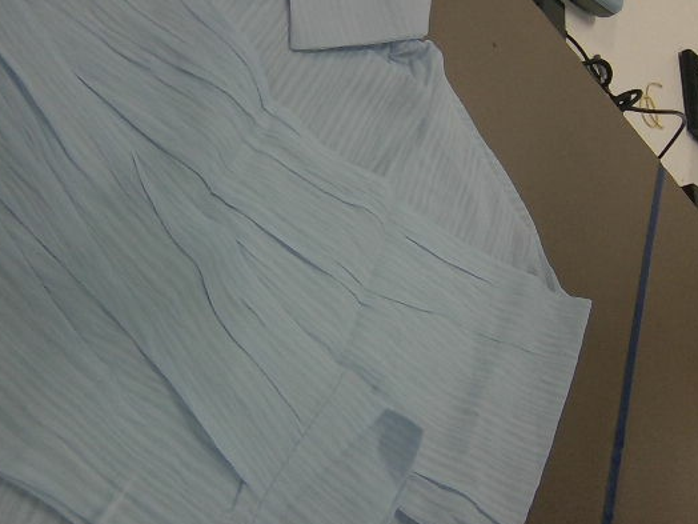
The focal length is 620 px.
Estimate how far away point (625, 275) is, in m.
0.472
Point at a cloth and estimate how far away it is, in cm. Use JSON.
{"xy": [55, 228], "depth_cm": 22.9}
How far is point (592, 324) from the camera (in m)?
0.430
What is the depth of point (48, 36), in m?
0.246
